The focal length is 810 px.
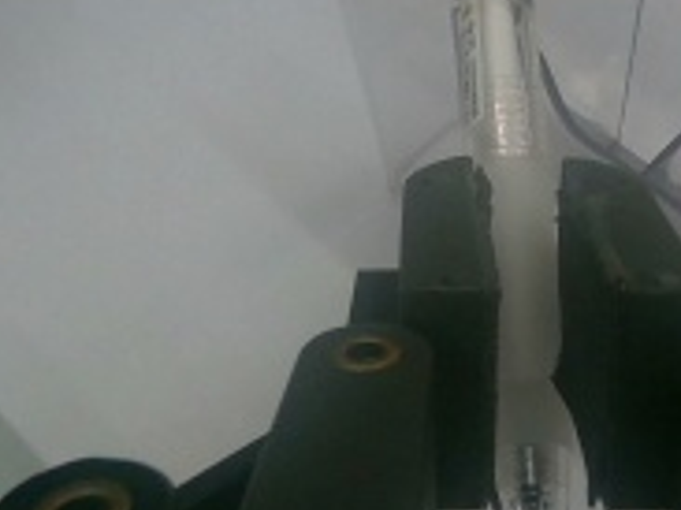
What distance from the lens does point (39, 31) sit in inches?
11.88

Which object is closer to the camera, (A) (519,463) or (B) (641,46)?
(A) (519,463)

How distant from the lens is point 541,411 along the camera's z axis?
0.090m

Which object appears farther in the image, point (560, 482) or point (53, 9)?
point (53, 9)

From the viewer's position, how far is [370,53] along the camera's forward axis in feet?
0.611

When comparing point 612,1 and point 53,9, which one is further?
point 53,9

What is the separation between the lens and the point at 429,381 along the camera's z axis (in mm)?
74

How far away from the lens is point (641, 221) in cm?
9.0

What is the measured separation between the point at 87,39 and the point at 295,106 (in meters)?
0.085

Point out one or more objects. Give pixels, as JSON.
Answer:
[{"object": "clear pen", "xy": [500, 68]}]

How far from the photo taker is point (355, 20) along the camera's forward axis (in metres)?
0.181

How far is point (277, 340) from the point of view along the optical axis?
0.223m

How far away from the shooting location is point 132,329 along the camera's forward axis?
0.766 feet

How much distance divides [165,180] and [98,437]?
0.080 metres

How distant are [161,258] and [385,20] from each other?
109 millimetres

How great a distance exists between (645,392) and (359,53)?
132 millimetres

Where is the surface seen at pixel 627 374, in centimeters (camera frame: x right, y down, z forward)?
(2.9, 1.2, 7.8)

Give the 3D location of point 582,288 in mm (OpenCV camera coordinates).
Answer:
(27, 4, 87)
